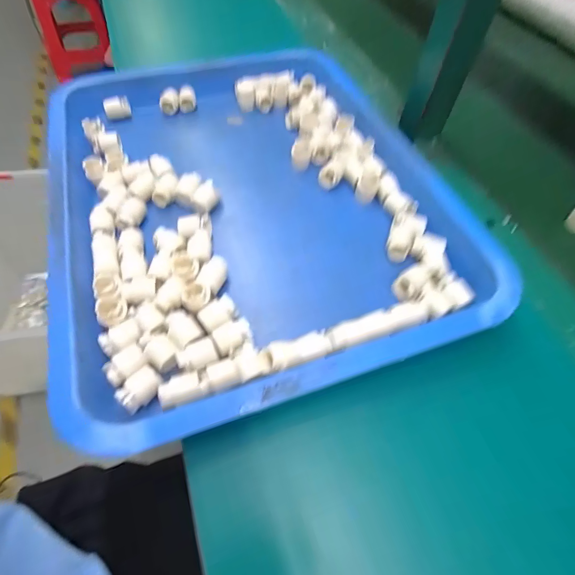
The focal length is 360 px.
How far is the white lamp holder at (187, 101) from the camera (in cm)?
44.5
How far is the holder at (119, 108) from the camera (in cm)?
42.9
